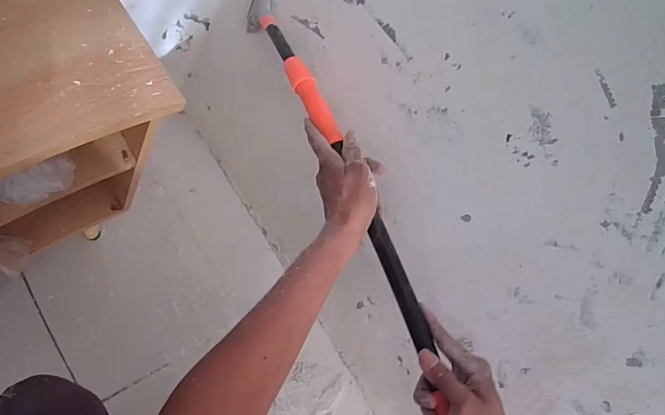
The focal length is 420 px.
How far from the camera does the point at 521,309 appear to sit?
0.49 meters

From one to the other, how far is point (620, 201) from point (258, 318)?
0.39 metres

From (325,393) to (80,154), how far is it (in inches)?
22.88

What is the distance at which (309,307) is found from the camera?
385 millimetres

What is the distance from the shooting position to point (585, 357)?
17.10 inches

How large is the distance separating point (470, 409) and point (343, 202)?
0.781ft

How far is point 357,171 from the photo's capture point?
444mm

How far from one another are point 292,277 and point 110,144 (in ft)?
0.88

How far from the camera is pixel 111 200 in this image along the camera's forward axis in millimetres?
524

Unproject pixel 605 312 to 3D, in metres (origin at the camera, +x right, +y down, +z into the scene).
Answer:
(0.321, 0.102, 0.403)

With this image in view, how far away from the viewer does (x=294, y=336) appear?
0.37m

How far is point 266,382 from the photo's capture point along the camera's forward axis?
33.9cm

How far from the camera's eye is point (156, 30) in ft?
2.06

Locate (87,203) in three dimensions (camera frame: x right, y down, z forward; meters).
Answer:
(-0.321, -0.016, 0.495)

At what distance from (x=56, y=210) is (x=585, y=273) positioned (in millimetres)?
650

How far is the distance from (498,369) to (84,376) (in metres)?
0.62

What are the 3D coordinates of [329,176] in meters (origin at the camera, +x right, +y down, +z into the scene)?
(-0.002, -0.032, 0.449)

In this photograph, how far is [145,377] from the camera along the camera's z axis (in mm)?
574
